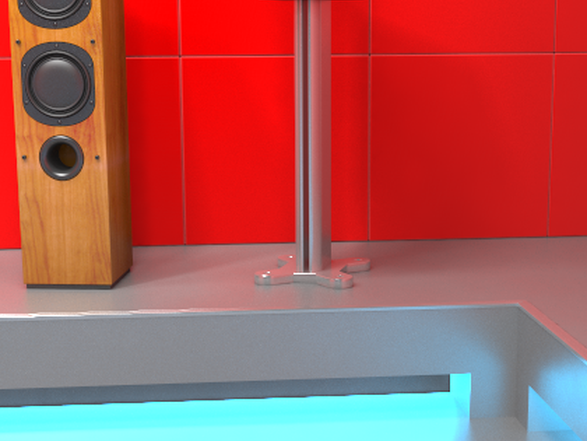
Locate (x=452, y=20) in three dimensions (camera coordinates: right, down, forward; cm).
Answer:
(42, -53, 331)

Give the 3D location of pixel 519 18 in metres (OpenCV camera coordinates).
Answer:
(0.60, -0.53, 3.32)

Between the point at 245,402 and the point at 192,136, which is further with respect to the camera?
the point at 192,136

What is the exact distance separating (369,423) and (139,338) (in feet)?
1.71

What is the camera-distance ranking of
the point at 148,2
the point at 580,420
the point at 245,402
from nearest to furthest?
the point at 580,420 < the point at 245,402 < the point at 148,2

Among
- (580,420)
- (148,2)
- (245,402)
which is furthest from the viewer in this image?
(148,2)

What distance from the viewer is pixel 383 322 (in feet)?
8.53

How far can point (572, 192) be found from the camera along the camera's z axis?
3.41 meters

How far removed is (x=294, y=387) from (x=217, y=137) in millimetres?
797

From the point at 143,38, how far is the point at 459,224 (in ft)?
3.23

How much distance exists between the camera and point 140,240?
332 cm

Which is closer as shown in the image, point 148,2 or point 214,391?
point 214,391

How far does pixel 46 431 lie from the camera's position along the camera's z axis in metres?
2.59

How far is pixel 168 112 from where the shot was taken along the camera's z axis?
3.28m

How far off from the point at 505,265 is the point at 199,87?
0.92m

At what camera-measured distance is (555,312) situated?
2.54 meters

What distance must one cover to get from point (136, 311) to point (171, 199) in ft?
2.59

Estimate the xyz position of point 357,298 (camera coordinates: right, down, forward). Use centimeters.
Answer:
(14, 17, 268)

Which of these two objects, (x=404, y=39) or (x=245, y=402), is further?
(x=404, y=39)

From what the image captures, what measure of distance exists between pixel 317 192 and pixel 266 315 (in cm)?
38

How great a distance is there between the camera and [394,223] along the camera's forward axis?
3.38m

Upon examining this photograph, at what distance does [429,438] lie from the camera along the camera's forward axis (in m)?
2.52

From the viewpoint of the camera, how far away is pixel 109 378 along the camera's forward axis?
101 inches
